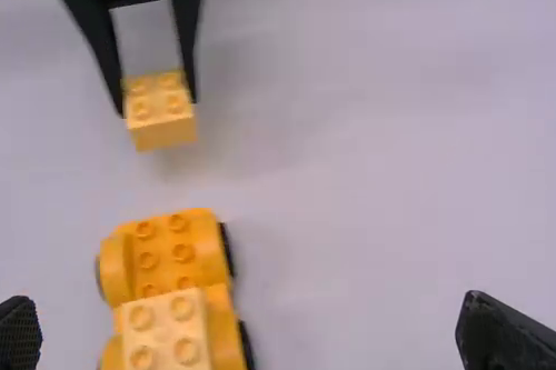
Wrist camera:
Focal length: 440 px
Prompt: If I wanted my jaws lined up with the small yellow block near <159, 109>, how far would I slide sideways, in cm? No need to be exact. Leave out the unit. Use signs: + is right.
Response: -4

Prompt: Tell me the distance from the camera to the small yellow block near <159, 109>. Answer in cm. No need to be exact. Leave out the unit.
Response: 22

